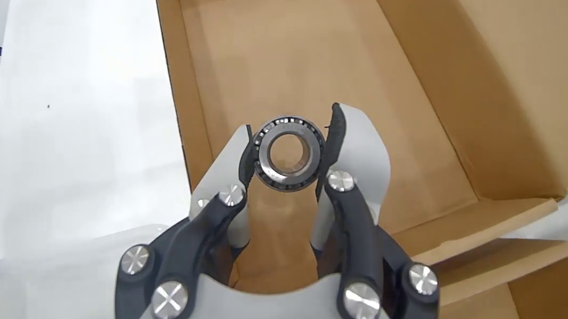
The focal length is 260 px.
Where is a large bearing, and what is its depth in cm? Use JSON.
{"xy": [303, 174], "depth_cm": 12.6}
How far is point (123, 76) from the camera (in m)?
0.25
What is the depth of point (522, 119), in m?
0.15
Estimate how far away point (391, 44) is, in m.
0.24
